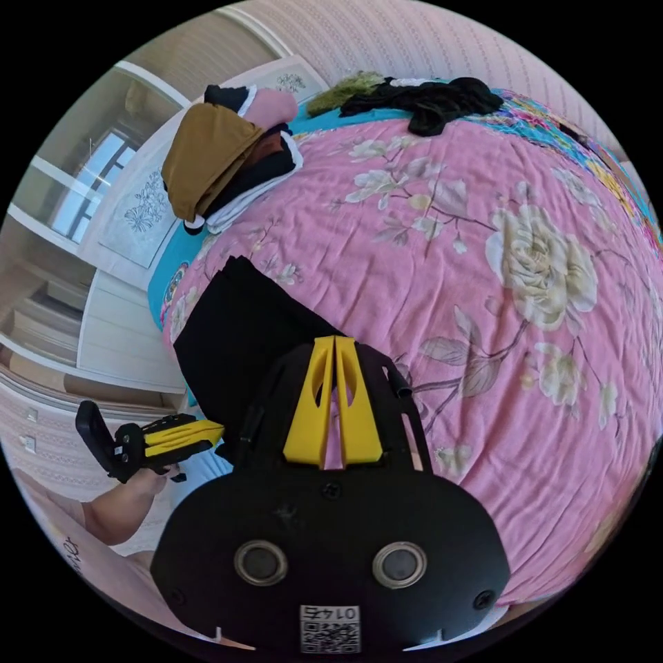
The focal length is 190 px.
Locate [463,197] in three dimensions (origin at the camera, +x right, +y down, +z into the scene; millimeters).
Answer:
(166, -182, 175)

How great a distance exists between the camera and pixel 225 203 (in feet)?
1.06

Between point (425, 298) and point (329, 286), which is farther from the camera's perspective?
point (329, 286)

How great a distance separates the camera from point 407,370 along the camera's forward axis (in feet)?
0.53

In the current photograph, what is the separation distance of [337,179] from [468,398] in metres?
0.36

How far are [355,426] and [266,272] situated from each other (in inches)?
10.00

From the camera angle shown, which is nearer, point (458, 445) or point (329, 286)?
point (458, 445)

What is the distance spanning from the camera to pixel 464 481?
0.12m

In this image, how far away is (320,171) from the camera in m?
0.29

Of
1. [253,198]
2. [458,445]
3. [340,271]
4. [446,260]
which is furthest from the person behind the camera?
[253,198]

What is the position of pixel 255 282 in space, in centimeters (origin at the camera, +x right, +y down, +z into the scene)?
(-11.2, -8.1, 25.5)

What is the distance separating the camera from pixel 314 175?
0.956 feet

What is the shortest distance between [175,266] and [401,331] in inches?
30.12

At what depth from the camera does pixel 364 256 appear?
0.21 metres

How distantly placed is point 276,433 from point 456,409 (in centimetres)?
14.7

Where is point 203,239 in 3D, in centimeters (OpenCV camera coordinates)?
(-39.4, -29.8, 45.9)

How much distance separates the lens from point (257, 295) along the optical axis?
245 millimetres

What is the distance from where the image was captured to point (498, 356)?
13.1cm

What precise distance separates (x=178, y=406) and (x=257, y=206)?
160.2 cm

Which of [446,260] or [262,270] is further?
[262,270]

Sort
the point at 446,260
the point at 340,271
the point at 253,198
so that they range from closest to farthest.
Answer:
the point at 446,260 → the point at 340,271 → the point at 253,198

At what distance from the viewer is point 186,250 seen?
1.666 feet

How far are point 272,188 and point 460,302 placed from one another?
0.43 m
